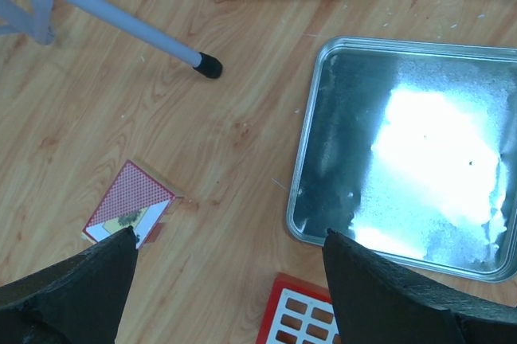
The left/right displacement of the grey gridded tin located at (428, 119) relative to the tool tip is 0.168 m right.
The approach-axis offset between the TCP and the grey gridded tin is 0.154 m.
